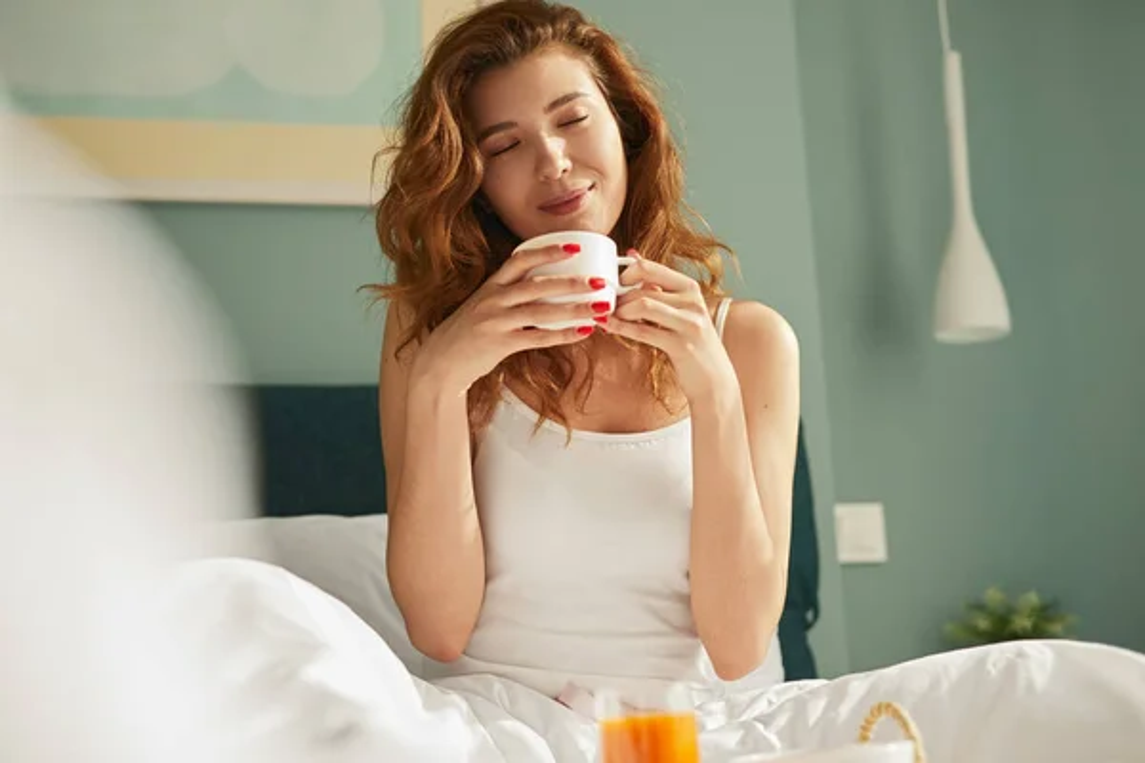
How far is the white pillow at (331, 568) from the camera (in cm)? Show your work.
Endpoints: (219, 525), (436, 668)
Actual span: about 36.0 cm
Span in pixels = sqrt((436 - 219)^2 + (668 - 525)^2) = 260 px
Focal length: about 1290 px
Distance from the camera = focal length * actual span / span in pixels = 1290 * 36.0 / 260 = 178.6 cm
